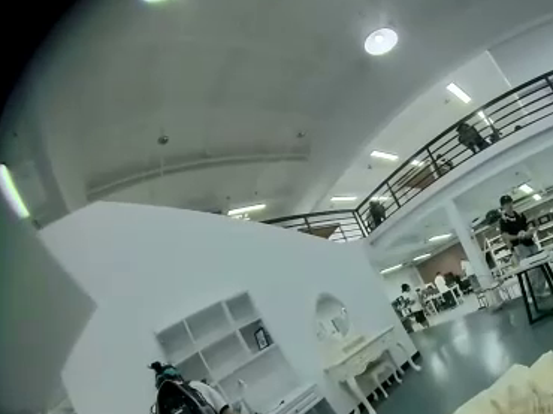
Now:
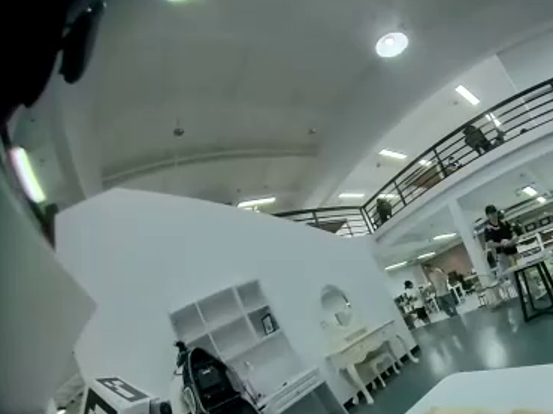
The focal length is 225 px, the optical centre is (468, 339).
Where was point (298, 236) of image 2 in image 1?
[289, 244]
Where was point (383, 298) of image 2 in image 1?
[381, 304]
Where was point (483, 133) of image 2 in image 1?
[477, 131]
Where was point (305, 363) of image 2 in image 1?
[303, 378]
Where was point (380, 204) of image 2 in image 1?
[373, 206]
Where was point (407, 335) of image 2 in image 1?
[407, 341]
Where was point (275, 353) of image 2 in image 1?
[270, 368]
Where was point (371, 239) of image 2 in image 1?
[365, 243]
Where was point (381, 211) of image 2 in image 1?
[375, 214]
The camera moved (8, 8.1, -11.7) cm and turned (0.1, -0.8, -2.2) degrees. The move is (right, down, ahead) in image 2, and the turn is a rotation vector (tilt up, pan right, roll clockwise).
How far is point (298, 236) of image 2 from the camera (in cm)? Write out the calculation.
Match in image 1: (289, 244)
Lens distortion: too large to triangulate
Depth by eye ≈ 245.8 cm
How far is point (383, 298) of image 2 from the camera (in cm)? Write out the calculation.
Match in image 1: (381, 304)
Lens distortion: small
Corrected for the turn = (381, 304) rotated by (-0.1, 0.8, 2.2) degrees = (386, 301)
Shift in x = 386 − 383 = 3 px, too small to triangulate
Depth by eye ≈ 368.9 cm
